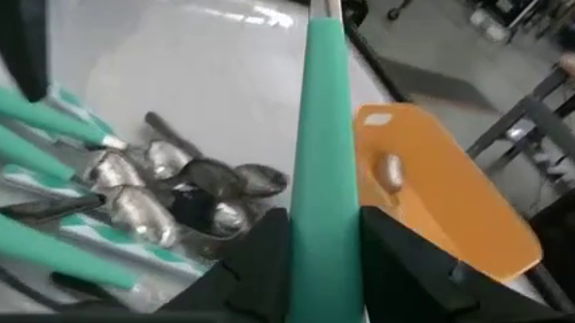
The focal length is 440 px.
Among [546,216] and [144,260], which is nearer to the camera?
[144,260]

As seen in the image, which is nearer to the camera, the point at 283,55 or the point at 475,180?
the point at 475,180

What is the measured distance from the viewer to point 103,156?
1.029ft

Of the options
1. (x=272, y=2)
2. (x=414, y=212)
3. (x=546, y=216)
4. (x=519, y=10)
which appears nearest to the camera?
(x=414, y=212)

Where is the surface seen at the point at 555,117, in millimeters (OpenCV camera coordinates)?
(1618, -268, 2622)

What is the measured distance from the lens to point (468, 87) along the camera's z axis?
3.92 meters

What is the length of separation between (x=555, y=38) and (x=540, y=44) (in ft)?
0.46

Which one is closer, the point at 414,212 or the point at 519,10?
the point at 414,212

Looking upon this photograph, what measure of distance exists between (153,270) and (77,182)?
0.258 feet

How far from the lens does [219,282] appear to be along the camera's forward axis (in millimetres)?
67

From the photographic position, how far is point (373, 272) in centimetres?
8.9

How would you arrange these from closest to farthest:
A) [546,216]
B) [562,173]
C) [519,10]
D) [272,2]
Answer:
1. [272,2]
2. [546,216]
3. [562,173]
4. [519,10]

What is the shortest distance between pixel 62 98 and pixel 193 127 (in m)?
0.12

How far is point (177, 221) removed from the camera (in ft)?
1.02

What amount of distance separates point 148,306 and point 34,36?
0.18m

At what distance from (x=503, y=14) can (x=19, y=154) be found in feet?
16.78

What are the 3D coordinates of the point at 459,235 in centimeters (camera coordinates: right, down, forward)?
(18.8, 8.1, 48.1)

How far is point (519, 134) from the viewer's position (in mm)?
2943

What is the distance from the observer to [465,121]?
336.8cm

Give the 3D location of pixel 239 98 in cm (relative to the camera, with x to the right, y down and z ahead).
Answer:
(-5.3, -6.9, 47.4)

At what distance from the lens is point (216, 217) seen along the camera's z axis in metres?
0.33

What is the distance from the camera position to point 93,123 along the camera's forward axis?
12.91 inches

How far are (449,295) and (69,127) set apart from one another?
307mm
